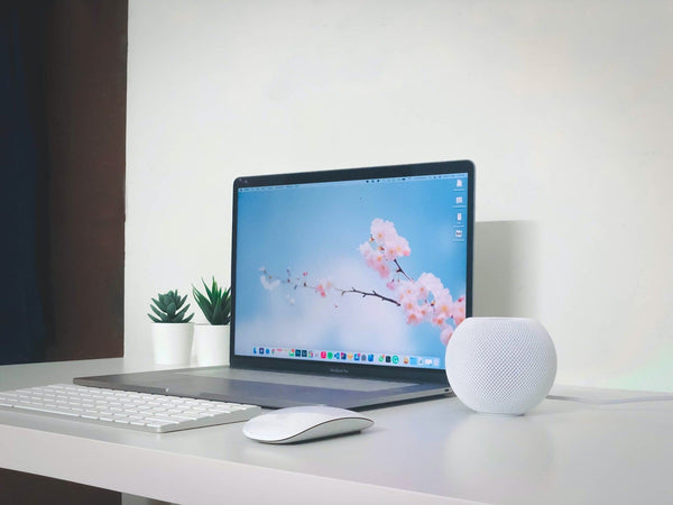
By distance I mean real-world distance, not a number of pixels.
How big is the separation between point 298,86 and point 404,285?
0.54 metres

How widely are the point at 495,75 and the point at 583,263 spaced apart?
326mm

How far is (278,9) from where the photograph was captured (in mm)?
1539

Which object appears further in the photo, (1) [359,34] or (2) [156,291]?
(2) [156,291]

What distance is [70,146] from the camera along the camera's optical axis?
1791 millimetres

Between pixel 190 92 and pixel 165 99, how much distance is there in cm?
8

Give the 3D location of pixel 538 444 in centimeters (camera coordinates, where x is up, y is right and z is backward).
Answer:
(-17, 18, -71)

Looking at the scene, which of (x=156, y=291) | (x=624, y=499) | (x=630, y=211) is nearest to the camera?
(x=624, y=499)

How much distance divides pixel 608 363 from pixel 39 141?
127 cm

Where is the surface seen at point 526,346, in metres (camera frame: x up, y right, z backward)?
(-0.10, 0.20, -0.87)

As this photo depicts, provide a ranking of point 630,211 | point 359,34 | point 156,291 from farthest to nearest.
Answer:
1. point 156,291
2. point 359,34
3. point 630,211

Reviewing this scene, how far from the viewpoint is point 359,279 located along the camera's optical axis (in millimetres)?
1186

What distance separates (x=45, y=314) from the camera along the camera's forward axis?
1.75 metres

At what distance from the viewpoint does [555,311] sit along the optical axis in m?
1.19

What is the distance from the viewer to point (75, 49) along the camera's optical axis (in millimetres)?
1808

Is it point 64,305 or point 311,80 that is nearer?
point 311,80

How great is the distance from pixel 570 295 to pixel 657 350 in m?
0.14

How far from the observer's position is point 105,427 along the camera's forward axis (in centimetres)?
79

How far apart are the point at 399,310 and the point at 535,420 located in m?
0.32

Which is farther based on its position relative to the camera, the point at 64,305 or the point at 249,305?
the point at 64,305

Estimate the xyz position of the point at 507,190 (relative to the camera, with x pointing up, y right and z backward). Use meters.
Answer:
(0.10, 0.26, -1.25)

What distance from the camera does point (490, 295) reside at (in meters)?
1.26

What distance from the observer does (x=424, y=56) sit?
1341 mm
